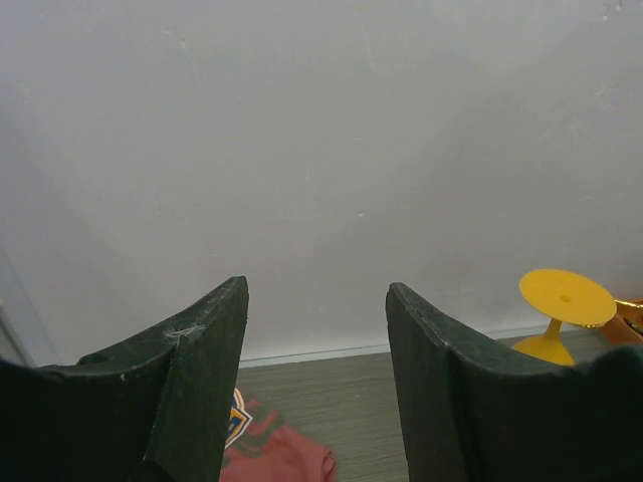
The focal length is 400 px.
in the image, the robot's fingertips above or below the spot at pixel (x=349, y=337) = above
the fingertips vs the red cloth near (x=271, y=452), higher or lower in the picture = higher
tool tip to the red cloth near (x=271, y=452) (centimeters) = 39
